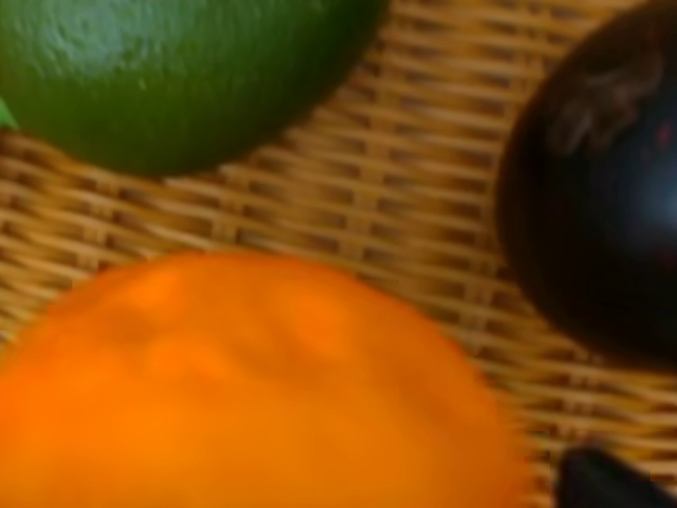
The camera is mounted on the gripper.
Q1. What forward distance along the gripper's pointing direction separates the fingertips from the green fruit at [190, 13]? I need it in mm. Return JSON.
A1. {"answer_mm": 58}

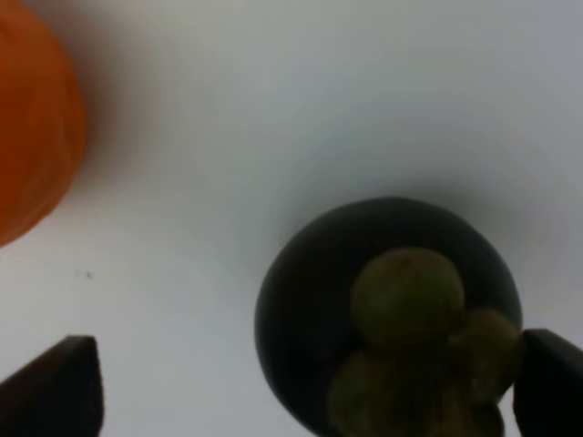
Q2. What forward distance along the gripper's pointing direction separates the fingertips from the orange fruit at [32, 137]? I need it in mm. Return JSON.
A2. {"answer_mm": 17}

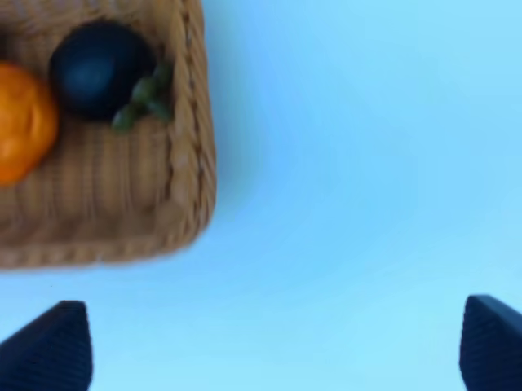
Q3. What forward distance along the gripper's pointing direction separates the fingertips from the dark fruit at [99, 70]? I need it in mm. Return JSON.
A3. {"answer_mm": 198}

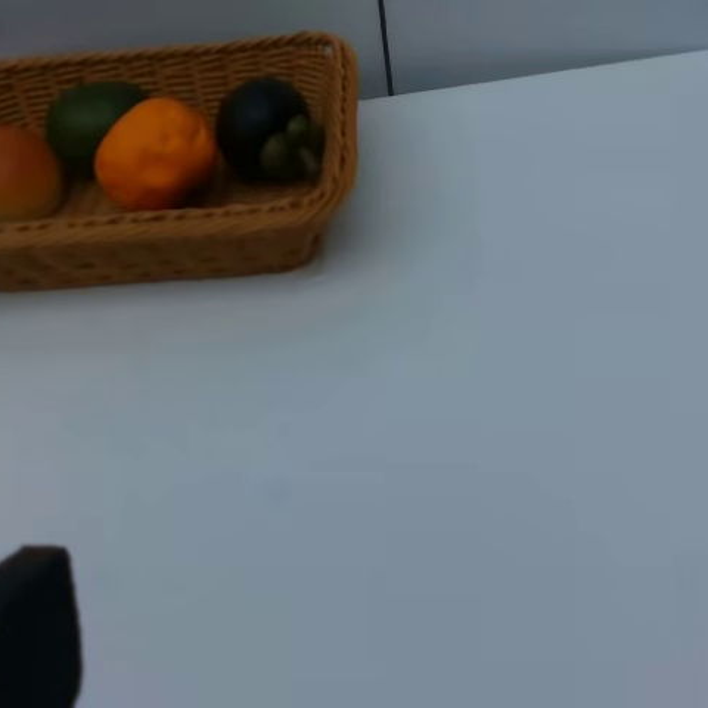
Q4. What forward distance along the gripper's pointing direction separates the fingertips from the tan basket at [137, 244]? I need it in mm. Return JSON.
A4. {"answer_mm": 384}

